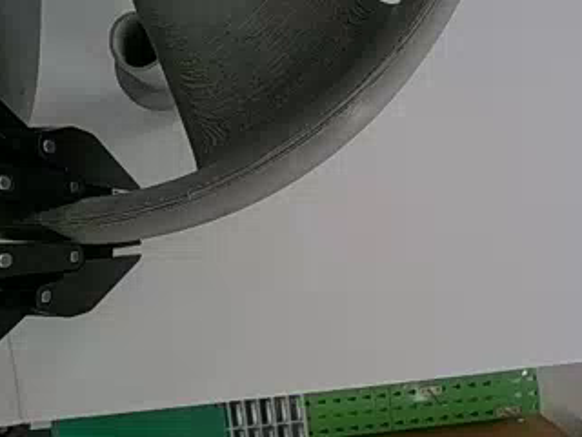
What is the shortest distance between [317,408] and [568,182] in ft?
3.702

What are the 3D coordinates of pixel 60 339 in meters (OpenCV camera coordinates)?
(-0.219, 0.115, 0.374)

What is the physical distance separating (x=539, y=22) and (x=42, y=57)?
18.31 inches

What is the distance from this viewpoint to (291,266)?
0.371 meters

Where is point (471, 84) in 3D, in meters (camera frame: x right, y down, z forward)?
(0.171, -0.126, 0.367)

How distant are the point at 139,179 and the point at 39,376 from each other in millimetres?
213

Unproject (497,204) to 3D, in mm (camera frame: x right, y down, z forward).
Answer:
(196, -13, 368)

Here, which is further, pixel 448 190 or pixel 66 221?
pixel 448 190

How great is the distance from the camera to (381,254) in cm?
37.0

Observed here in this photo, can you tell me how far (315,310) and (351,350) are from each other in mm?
53

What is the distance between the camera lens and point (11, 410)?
1.241 ft

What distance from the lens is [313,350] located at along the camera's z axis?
37.5 centimetres

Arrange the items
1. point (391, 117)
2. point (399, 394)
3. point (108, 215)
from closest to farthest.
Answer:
point (108, 215) → point (391, 117) → point (399, 394)

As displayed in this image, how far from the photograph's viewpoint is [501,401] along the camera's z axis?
1270mm

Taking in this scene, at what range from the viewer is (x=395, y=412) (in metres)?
1.275

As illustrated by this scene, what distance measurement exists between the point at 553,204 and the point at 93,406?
484 millimetres

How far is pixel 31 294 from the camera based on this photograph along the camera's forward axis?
0.356 ft

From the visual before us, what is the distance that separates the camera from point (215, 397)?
37.6 centimetres

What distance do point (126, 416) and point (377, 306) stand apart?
1.256ft

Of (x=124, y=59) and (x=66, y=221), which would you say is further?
(x=124, y=59)

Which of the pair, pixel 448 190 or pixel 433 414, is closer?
pixel 448 190

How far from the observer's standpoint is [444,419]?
4.180ft

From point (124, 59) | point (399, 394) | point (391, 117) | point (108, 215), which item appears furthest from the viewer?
point (399, 394)
